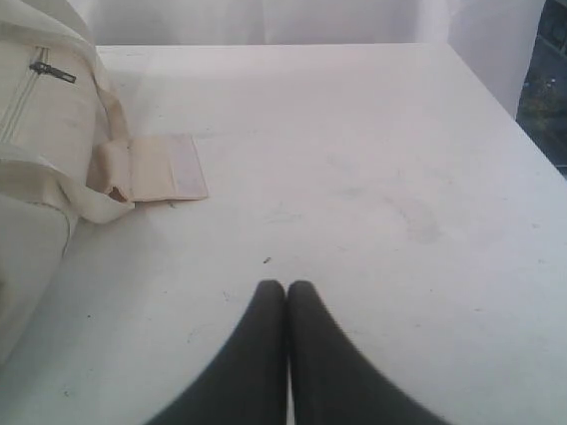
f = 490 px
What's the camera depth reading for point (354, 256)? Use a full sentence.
The camera is separated from point (354, 256) by 362mm.

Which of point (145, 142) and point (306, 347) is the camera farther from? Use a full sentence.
Of point (145, 142) and point (306, 347), the more remote from the camera is point (145, 142).

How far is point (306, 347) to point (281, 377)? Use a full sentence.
Measured in 3D, the distance from point (306, 347) to point (281, 377) is 8mm.

